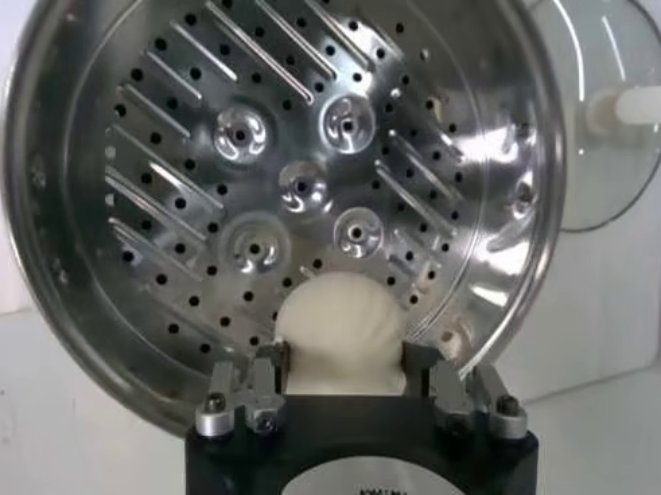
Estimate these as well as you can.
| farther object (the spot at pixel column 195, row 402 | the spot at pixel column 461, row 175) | spot at pixel column 461, row 175 |
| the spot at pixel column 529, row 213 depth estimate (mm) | 291 |
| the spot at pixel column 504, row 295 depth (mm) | 293 |
